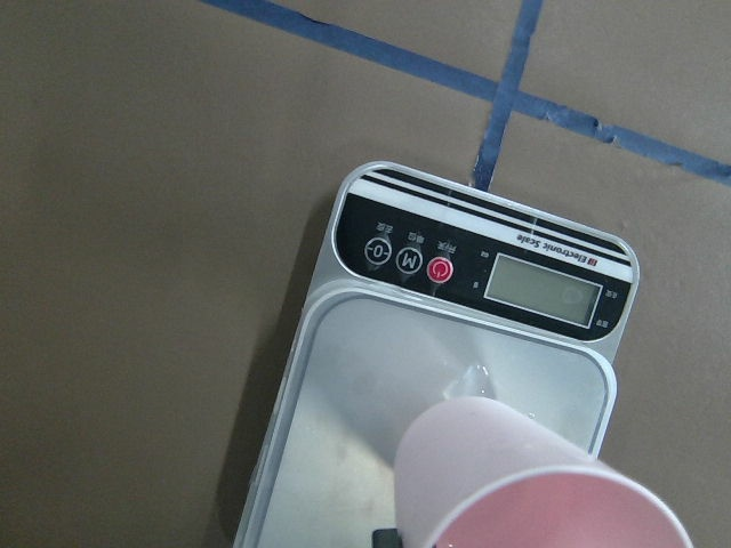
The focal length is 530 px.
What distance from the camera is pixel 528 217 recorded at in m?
0.241

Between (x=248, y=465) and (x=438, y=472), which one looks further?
(x=248, y=465)

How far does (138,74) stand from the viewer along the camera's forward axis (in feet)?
0.761

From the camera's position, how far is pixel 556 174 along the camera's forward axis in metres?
0.263

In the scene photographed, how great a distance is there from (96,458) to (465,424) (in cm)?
17.1

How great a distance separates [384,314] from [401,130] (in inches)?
3.54

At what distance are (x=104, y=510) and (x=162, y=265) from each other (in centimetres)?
12.0

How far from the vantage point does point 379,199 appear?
23.1 cm

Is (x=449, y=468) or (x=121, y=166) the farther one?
(x=121, y=166)

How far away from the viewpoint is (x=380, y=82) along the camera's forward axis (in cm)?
24.7

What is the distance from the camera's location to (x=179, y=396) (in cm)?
24.9

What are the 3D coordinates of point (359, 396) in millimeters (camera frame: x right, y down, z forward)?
(-3, 50, 224)

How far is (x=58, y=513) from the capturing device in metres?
0.246

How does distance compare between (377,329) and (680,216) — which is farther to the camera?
(680,216)

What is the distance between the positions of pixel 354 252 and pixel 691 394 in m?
0.204

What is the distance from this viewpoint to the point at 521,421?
214mm

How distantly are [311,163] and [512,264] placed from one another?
103 mm

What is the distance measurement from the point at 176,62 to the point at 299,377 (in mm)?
148

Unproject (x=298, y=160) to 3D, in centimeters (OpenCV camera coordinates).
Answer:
(-3.1, -5.4, 24.5)

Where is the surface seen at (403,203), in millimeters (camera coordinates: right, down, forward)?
(16, -32, 232)

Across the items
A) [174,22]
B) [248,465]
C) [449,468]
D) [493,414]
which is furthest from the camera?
[248,465]

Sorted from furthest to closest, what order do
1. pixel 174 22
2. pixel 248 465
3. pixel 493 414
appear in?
pixel 248 465
pixel 174 22
pixel 493 414

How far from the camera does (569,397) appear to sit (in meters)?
0.237
